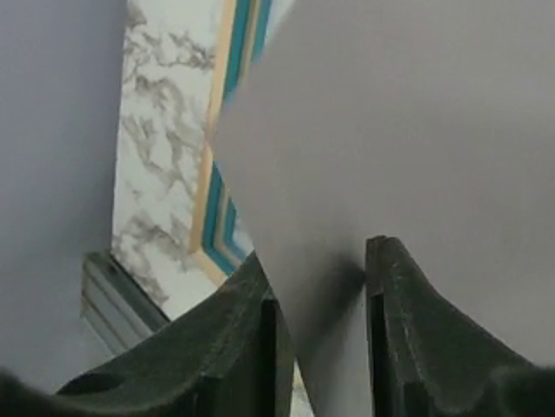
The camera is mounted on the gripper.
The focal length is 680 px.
What's the range from the camera to the spot at column 194, row 154? Tell me briefly.
=> Around 20.1 inches.
Tell me the distance from the viewpoint to the spot at column 248, row 262. Tell me briefly.
=> The spot at column 248, row 262 sits about 5.0 inches away.
Looking at this photo, what's the depth of the spot at column 253, row 400? Tell me briefly.
=> It's roughly 4.1 inches from the lens.
which of the spot at column 102, row 232 and the spot at column 144, row 250 does the camera see from farther away
Tell me briefly.
=> That's the spot at column 102, row 232.
For the spot at column 497, row 38 and the spot at column 54, row 369, which is farther from the camera? Tell me briefly.
=> The more distant is the spot at column 54, row 369.
Distance between the spot at column 194, row 154 and the spot at column 54, row 369 please
Tell me briefly.
=> Roughly 14.3 inches.
